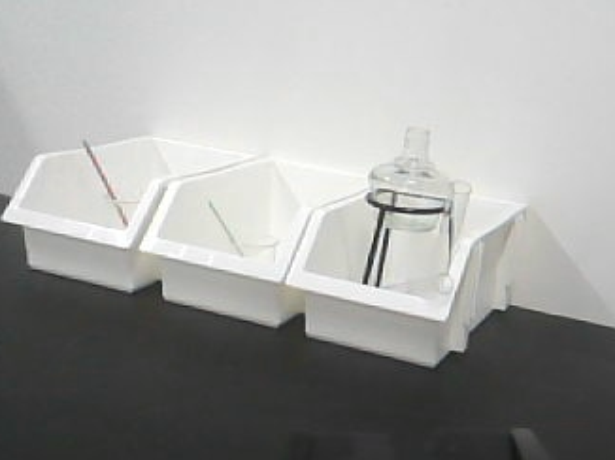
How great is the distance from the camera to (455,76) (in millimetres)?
961

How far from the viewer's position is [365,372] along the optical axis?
0.785 m

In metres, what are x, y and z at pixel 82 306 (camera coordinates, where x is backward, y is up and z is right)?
(-0.899, -0.072, -0.209)

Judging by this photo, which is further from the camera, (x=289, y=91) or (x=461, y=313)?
(x=289, y=91)

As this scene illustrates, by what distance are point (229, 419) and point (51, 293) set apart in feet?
1.021

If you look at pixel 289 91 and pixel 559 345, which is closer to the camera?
pixel 559 345

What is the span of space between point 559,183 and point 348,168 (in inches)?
9.51

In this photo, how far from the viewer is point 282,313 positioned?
34.48 inches

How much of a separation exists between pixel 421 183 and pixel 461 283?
0.359ft

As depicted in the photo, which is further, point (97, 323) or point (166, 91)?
point (166, 91)

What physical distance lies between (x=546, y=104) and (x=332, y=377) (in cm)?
36.6

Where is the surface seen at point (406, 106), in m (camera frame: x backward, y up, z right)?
(-0.994, 0.133, 0.106)

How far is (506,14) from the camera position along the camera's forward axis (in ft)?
3.028

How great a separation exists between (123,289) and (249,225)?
16.1 cm

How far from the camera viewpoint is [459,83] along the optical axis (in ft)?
3.151

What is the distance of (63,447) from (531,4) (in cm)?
59.5

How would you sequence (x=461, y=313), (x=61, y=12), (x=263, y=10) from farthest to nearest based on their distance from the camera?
(x=61, y=12) > (x=263, y=10) > (x=461, y=313)

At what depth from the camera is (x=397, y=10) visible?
0.975 m

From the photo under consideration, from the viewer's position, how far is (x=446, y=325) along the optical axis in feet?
2.596

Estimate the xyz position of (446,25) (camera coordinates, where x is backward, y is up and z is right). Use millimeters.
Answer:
(-954, 211, 143)

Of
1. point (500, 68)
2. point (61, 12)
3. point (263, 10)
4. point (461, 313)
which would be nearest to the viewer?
point (461, 313)

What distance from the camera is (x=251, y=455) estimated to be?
641mm

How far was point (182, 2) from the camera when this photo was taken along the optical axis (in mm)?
1093
